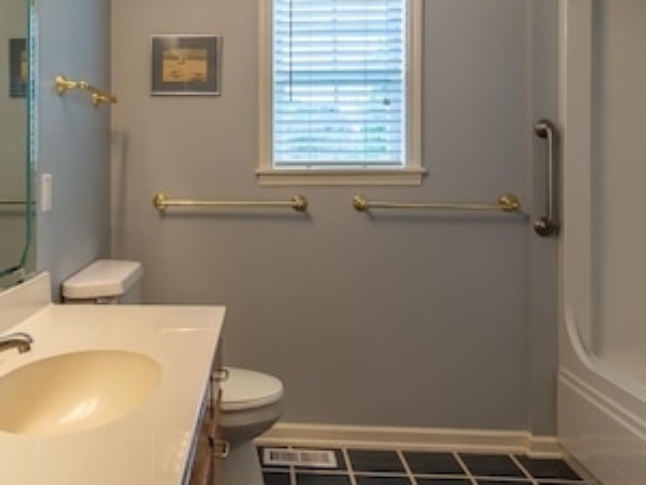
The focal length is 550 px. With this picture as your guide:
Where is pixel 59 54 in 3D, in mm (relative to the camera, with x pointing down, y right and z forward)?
(-578, -813, 1494)

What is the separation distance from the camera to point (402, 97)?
233 centimetres

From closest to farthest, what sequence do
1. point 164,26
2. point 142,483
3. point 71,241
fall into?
point 142,483 → point 71,241 → point 164,26

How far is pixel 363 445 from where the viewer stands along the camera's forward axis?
2.45 m

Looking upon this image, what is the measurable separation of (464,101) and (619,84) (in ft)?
1.86

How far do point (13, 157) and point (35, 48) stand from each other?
0.32 metres

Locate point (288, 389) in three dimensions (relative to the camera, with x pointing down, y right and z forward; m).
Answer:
(0.60, -0.18, 2.40)

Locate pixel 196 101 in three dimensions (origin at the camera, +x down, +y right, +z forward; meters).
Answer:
(-0.60, -0.54, 2.19)

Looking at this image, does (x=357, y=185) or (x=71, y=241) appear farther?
(x=357, y=185)

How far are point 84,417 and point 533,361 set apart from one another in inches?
75.1

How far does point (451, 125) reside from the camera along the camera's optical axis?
2348 mm

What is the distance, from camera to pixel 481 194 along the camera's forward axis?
240cm

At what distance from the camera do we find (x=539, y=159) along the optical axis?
238 centimetres

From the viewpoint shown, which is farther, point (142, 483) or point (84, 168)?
point (84, 168)

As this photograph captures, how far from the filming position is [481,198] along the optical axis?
2400 millimetres

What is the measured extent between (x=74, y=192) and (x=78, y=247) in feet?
0.66

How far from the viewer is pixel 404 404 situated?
8.11 feet

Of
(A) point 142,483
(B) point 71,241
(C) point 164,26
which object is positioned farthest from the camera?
(C) point 164,26

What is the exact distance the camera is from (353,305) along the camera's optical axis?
239cm

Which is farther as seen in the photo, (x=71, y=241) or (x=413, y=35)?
(x=413, y=35)

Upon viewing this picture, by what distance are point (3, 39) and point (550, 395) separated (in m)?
2.37

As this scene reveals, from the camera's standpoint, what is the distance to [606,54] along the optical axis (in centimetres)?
233

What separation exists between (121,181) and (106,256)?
0.32 m
